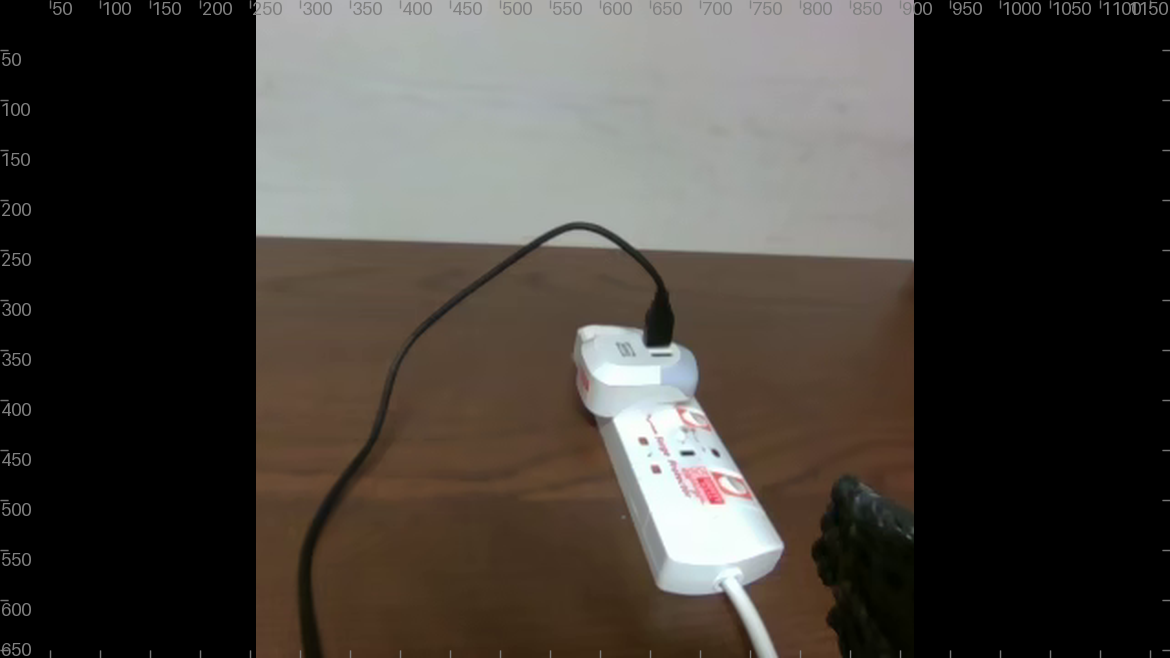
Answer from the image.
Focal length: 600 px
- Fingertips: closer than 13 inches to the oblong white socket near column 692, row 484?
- Yep.
